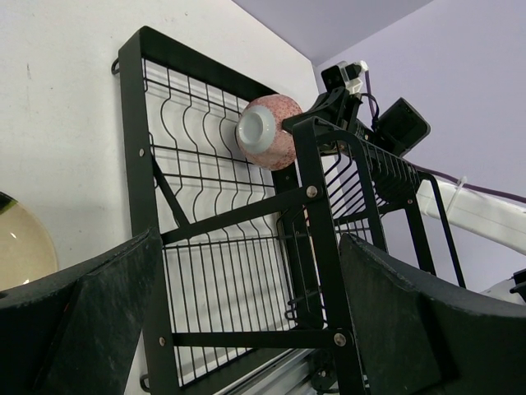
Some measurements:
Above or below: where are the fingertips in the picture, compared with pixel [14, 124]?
In the picture, the fingertips are below pixel [14, 124].

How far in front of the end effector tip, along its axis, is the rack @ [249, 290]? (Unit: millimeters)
Estimated 126 mm.

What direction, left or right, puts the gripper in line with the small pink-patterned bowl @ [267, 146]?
I'd say right.

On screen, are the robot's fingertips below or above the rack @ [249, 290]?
The robot's fingertips appear above the rack @ [249, 290] in the frame.

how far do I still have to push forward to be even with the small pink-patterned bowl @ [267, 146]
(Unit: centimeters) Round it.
Around 29 cm forward.

